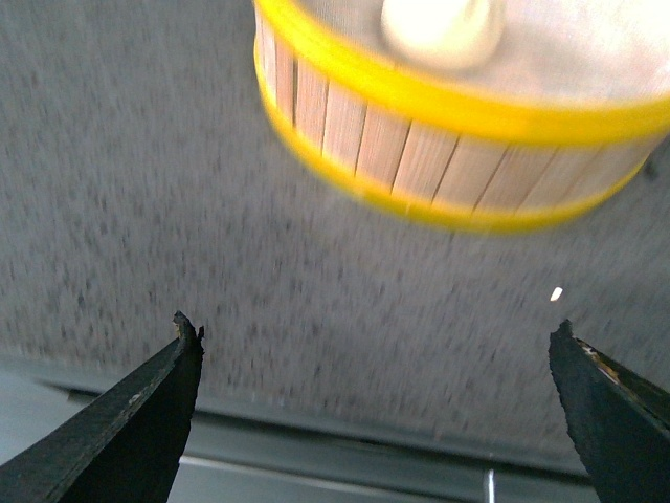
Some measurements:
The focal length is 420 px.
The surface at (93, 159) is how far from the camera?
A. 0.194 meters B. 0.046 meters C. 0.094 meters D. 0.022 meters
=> A
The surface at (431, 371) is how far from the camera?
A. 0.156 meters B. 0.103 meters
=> A
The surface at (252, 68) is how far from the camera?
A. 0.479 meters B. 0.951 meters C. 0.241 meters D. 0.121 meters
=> C
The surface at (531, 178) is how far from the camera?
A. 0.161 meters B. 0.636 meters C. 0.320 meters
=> A
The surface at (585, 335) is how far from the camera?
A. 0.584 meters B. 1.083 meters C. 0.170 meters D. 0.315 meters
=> C
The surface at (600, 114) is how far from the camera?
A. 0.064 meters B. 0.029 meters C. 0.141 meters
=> C
